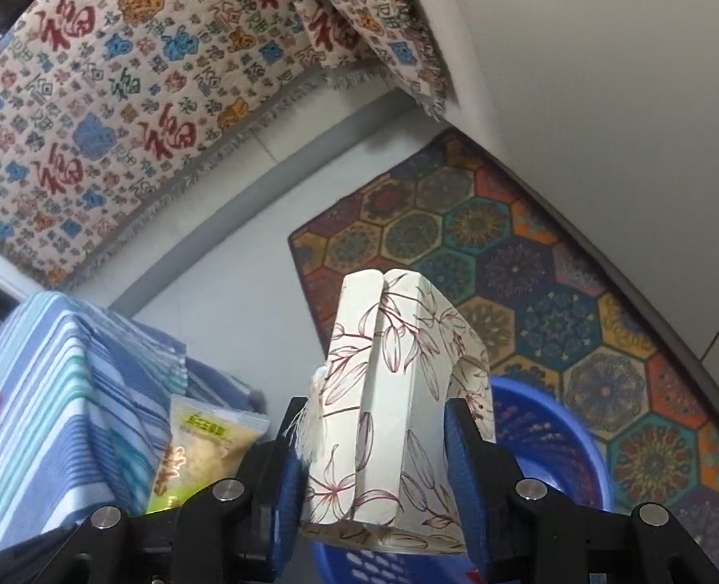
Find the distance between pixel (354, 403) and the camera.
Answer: 10.5cm.
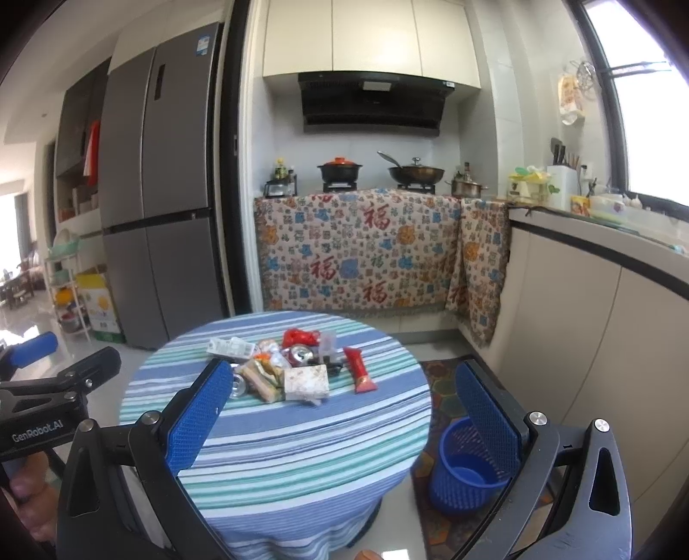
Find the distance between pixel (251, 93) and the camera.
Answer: 90.9cm.
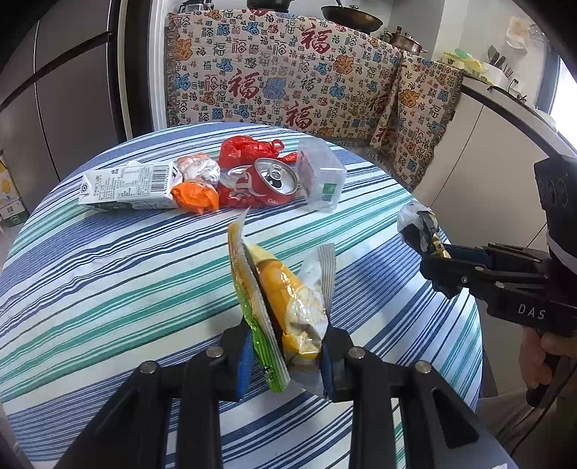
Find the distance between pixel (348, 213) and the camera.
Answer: 26.3cm.
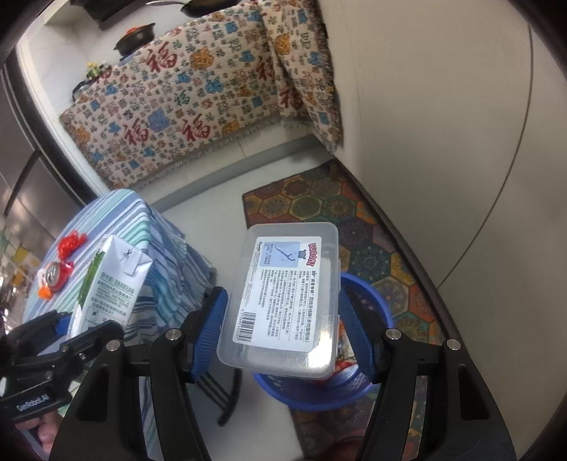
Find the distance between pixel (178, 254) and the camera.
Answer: 45.3cm.
